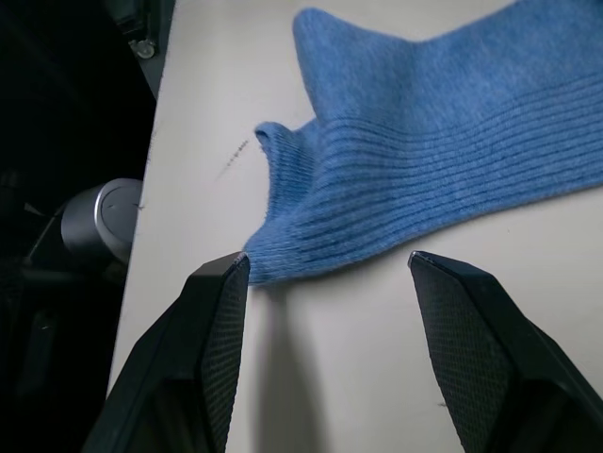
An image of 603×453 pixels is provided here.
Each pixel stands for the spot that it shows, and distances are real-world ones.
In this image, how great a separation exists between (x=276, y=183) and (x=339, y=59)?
5.4 cm

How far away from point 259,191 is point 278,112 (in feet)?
0.125

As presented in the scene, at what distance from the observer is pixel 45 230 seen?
29.2 centimetres

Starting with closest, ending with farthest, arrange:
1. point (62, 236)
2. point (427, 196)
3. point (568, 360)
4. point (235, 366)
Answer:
1. point (568, 360)
2. point (235, 366)
3. point (427, 196)
4. point (62, 236)

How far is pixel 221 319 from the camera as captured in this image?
0.244 ft

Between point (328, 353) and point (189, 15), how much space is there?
0.657ft

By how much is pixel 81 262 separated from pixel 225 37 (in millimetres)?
214

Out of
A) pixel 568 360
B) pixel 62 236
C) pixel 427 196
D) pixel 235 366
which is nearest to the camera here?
pixel 568 360

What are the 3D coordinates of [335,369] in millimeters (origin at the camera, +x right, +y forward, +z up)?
(10, 100, -39)

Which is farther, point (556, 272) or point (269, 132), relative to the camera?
point (269, 132)

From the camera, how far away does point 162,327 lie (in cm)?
6.7

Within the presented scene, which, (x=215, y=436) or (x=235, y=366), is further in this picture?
(x=235, y=366)

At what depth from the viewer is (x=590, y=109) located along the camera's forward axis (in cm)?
11.6

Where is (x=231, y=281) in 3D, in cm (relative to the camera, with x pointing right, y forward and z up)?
(-1.7, 9.0, -1.4)

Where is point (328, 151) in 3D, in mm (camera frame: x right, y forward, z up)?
(9, 115, 23)

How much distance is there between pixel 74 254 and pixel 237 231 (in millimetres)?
226

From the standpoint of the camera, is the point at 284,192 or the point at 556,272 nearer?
the point at 556,272

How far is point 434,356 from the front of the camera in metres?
0.093

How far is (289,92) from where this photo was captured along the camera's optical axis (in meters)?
0.155

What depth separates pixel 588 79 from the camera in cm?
12.1

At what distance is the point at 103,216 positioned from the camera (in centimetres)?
29.1

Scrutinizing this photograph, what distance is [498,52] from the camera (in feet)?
0.442

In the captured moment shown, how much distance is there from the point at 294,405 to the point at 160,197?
0.310 feet
